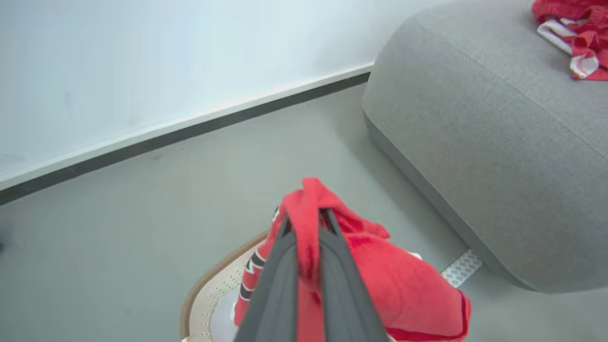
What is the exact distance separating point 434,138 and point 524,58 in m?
0.171

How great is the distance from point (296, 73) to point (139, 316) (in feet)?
2.220

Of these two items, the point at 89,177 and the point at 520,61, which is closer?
the point at 520,61

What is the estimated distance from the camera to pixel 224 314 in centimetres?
37.3

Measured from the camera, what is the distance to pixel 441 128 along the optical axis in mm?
413

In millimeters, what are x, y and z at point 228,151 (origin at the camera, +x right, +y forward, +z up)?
(-208, 635, 81)

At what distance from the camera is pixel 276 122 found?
0.705 metres

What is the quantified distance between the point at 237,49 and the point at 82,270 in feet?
1.900

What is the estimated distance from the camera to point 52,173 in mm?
524

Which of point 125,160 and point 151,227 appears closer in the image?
point 151,227

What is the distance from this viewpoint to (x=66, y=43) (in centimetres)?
37.4

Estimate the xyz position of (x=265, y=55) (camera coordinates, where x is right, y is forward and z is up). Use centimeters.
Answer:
(-9.8, 57.5, 31.6)

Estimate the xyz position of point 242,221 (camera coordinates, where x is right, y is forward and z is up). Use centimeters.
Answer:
(-14.1, 53.2, -9.2)

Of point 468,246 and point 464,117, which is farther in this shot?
point 468,246

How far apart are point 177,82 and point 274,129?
10.66 inches

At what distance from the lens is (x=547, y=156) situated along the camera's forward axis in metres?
0.302

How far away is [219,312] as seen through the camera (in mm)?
372

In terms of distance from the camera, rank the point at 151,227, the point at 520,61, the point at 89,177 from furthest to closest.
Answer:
the point at 89,177 > the point at 151,227 > the point at 520,61

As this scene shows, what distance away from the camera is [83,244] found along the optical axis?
480mm

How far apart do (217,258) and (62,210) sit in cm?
39.6

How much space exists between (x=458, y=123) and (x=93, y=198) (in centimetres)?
79.2

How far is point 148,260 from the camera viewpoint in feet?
1.553

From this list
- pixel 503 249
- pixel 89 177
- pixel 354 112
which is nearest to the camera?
pixel 503 249
